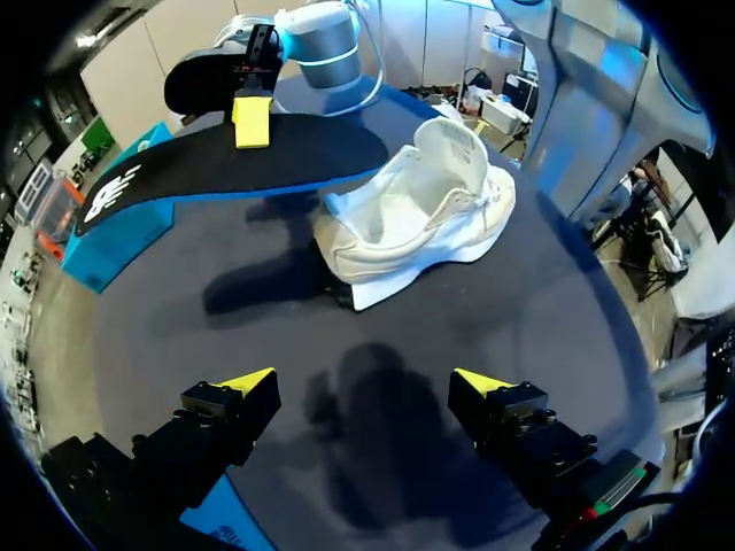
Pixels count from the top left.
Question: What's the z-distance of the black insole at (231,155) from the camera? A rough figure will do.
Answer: 11 centimetres

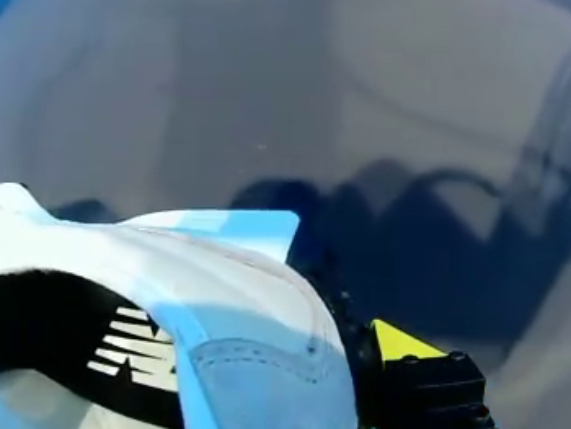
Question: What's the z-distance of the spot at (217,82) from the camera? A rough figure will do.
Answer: 24 centimetres

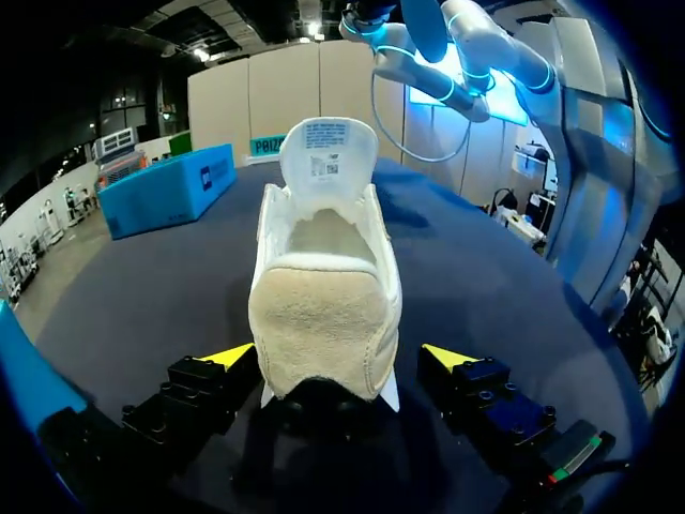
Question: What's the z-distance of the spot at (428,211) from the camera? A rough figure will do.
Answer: 43 centimetres

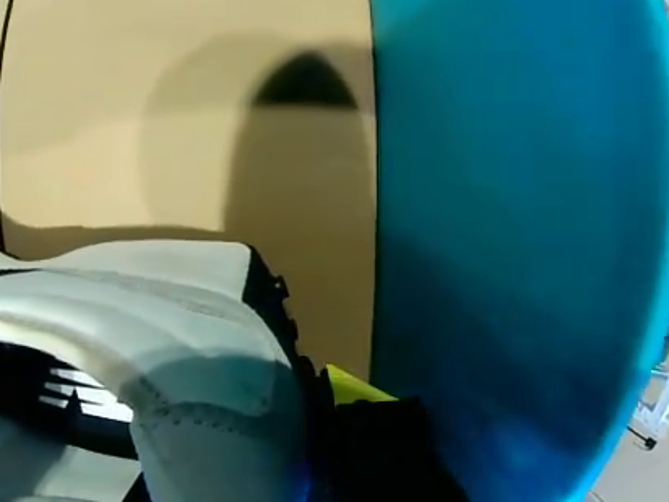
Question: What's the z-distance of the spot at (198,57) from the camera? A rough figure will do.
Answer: 13 centimetres

